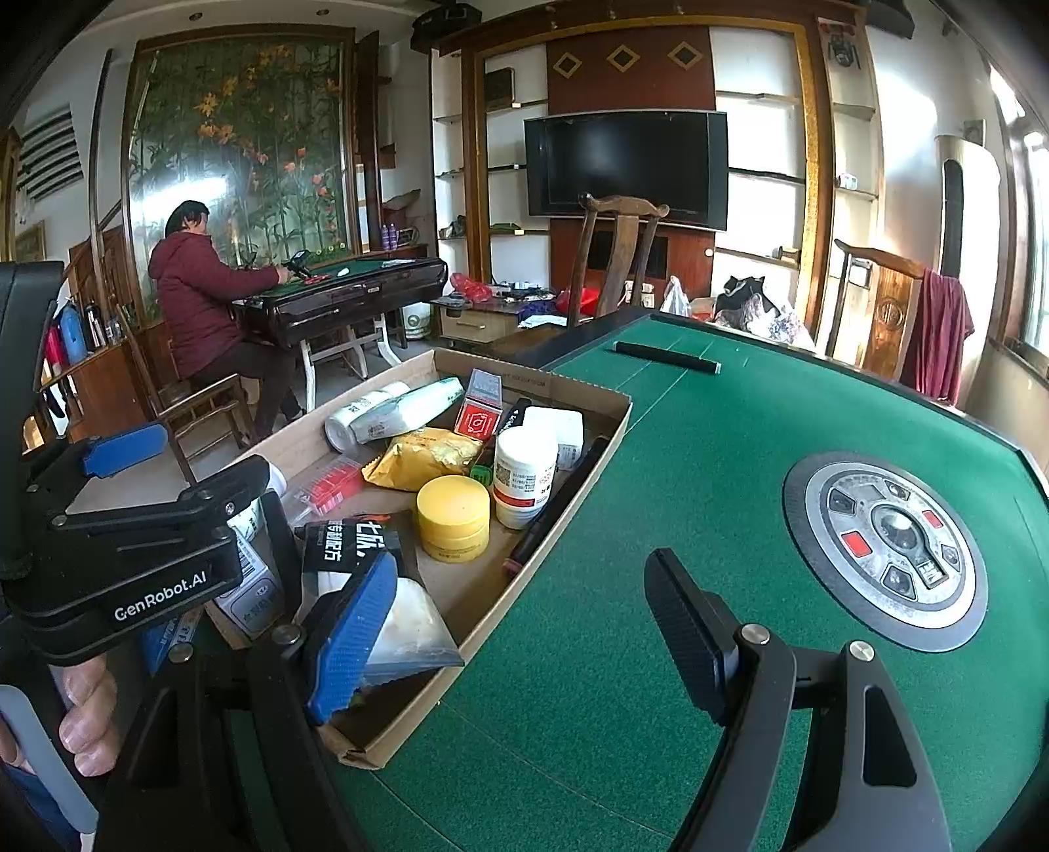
- If this photo were printed on thin paper and held up to a light, would the black bar seen at (666, 359) look to the left or right of the yellow jar seen at (453, 508) when seen from the back?
- Left
- When a scanner sweeps this picture from top to bottom, does it reach the yellow jar seen at (453, 508) later than the black bar seen at (666, 359)?
- Yes
- If the two objects were slid sideways until they lined up along the camera's line of sight, which would be blocked from view, the white jar seen at (524, 474) or the black bar seen at (666, 359)?
- The black bar
- If a cursor that belongs on the yellow jar seen at (453, 508) sat on the black bar seen at (666, 359) instead, which way would it be off, left or right?
- Right
- Suppose a hand passes sideways just in front of the lens, blocking the white jar seen at (524, 474) later than the black packet seen at (354, 540). From which side, left or right, did it enter?
- Left
- If you ran a tape measure from the lens to each object, which of the white jar seen at (524, 474) or the black bar seen at (666, 359) would give the smaller reading?
- The white jar
